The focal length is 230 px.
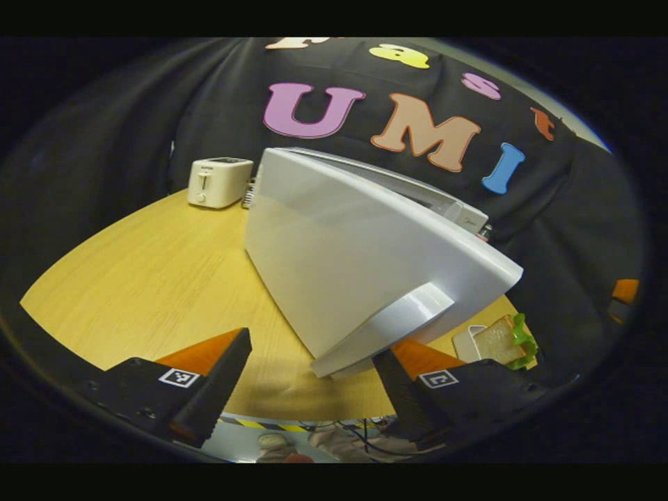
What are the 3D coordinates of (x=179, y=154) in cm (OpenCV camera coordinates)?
(-54.8, -40.5, 58.7)

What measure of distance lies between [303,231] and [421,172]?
60.2 cm

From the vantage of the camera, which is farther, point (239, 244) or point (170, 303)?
point (239, 244)

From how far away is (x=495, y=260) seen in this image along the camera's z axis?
0.089m

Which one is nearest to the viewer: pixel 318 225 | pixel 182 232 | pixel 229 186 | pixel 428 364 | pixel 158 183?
pixel 428 364

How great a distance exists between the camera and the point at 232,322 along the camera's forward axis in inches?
9.64

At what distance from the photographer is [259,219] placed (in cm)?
30.0

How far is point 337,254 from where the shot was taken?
6.77 inches

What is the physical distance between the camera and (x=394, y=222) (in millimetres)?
128

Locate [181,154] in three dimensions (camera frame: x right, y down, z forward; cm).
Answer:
(-53.5, -40.3, 59.0)

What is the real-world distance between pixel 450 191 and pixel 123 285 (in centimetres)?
89.5

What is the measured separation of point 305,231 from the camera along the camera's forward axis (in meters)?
0.207

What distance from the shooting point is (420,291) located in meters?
0.108

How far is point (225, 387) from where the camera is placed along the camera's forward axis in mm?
80

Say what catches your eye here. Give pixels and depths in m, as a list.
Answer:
- cream toaster [218, 181]: 0.472 m

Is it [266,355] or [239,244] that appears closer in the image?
[266,355]

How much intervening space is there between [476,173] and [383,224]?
741mm

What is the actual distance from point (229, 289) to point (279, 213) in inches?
6.09
